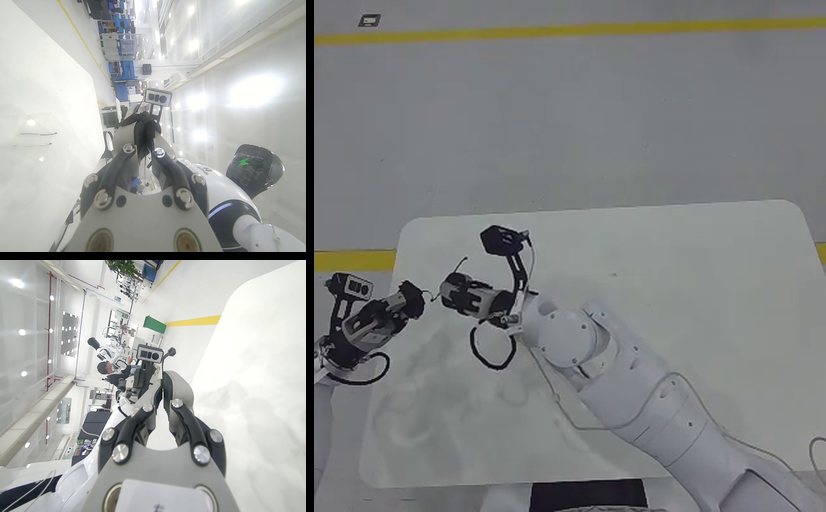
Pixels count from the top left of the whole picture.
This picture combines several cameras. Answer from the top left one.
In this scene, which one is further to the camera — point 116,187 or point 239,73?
point 239,73

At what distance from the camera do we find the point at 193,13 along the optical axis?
154.06 inches

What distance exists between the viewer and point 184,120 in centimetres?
542.0

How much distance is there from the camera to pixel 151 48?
20.184 feet

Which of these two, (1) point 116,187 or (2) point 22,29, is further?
(2) point 22,29

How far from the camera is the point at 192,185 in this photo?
7.7 centimetres

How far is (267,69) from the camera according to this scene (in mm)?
2175

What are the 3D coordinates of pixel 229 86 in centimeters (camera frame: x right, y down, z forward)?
(226.8, -106.6, 293.7)

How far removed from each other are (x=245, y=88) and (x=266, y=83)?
40.4 cm

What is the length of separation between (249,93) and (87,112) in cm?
315.2

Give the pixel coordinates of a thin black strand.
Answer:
[144,164]

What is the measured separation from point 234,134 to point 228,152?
676 mm

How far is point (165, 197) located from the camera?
0.223 ft

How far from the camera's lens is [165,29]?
548.0 cm

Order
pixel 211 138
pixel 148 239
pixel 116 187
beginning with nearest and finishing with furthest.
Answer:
1. pixel 148 239
2. pixel 116 187
3. pixel 211 138

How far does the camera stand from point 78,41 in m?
2.233

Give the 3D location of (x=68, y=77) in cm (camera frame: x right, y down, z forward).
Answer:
(-31.2, -18.6, 42.2)

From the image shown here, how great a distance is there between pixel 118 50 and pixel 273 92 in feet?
18.584
